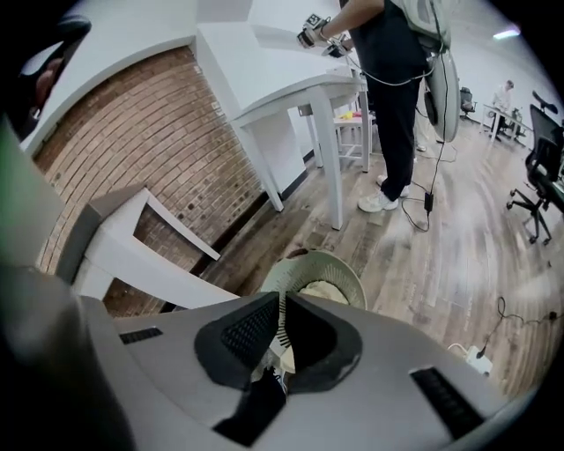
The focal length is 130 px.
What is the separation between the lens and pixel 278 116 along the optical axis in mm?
830

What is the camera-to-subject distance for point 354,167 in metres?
1.139

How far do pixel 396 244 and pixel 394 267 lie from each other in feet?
0.452

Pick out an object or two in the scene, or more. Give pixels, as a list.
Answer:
- person (391, 79)
- basket (343, 264)
- white table (296, 92)

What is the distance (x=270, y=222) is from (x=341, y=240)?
1.769 ft

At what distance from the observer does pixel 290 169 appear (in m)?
1.095

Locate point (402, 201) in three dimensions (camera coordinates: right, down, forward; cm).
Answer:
(83.7, -17.0, 73.9)

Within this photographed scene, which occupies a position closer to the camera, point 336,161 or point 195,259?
point 336,161

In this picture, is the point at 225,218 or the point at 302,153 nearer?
the point at 225,218

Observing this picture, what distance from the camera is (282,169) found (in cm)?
103.1

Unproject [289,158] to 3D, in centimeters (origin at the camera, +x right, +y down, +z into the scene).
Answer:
(6.1, -55.8, 104.7)

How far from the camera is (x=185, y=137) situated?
61.9 centimetres

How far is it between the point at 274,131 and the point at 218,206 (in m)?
0.690

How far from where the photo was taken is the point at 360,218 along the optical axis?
0.778 m

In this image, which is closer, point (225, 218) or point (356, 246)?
point (356, 246)

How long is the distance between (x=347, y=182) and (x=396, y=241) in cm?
62.8

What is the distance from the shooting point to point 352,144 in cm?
136.4

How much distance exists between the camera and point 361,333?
0.048 m
